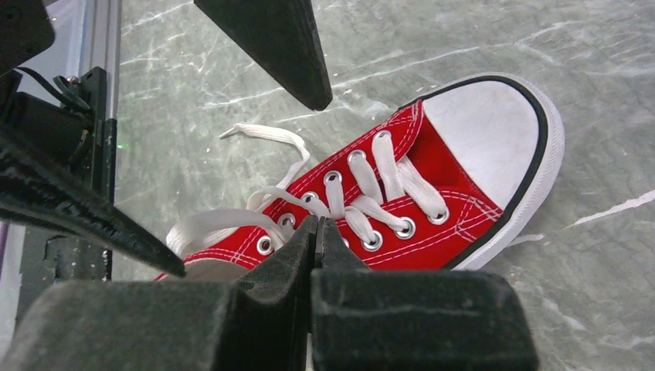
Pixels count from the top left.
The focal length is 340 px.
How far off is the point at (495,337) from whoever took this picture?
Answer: 3.0cm
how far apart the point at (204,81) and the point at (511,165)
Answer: 27.8cm
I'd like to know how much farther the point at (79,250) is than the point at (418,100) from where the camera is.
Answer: 14.1cm
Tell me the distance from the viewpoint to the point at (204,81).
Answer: 31.6cm
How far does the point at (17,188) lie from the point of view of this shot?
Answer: 6.3cm
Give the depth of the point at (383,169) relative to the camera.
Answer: 16.4cm
